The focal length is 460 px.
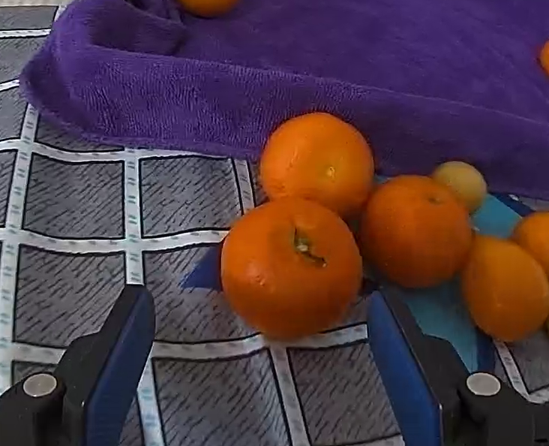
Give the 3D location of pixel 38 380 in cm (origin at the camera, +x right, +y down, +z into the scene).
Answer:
(-4.3, 3.0, 7.5)

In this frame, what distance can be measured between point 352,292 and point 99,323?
0.246 ft

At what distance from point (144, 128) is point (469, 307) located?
13.4 centimetres

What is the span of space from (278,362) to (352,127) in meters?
0.081

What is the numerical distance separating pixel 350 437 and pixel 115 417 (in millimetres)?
71

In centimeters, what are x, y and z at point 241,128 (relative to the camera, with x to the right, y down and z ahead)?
(-1.2, -3.4, 16.4)

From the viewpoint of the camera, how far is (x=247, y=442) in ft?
0.387

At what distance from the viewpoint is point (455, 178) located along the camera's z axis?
16.9cm

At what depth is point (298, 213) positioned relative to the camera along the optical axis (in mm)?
129

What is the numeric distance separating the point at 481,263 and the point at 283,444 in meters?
0.087

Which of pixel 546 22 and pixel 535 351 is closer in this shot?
pixel 535 351

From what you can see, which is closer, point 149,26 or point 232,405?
point 232,405

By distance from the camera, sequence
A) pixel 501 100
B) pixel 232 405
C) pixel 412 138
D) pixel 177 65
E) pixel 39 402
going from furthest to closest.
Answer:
pixel 501 100 → pixel 412 138 → pixel 177 65 → pixel 232 405 → pixel 39 402

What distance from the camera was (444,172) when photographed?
17.1 centimetres

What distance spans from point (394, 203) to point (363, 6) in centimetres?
17.0

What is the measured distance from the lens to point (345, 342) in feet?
0.467

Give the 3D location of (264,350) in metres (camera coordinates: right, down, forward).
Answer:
(-0.003, 0.038, 0.135)

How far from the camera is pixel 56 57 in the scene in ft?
0.505

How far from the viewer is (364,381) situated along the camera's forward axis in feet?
0.443

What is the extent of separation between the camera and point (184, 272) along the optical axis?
14.6cm

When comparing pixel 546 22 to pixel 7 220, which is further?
pixel 546 22

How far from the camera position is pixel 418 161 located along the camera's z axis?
17.7cm

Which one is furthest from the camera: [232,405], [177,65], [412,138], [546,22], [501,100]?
[546,22]
